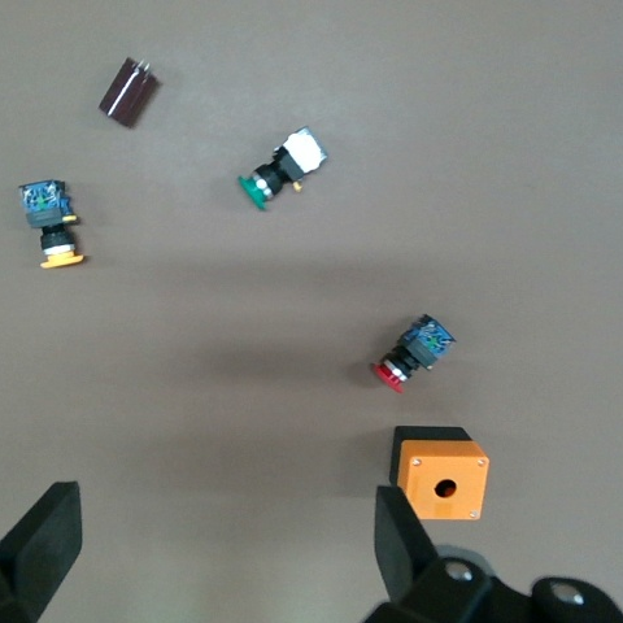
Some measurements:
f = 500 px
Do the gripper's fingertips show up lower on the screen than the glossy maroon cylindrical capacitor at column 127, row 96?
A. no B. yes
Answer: B
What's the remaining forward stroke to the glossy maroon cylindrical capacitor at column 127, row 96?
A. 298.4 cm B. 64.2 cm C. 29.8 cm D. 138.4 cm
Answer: C
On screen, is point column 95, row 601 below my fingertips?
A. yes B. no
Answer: A
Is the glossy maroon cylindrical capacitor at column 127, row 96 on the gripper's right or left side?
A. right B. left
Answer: B
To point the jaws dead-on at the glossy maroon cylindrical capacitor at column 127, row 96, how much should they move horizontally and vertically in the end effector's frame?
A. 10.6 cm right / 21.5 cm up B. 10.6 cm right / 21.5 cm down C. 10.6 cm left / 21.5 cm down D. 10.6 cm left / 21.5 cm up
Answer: D
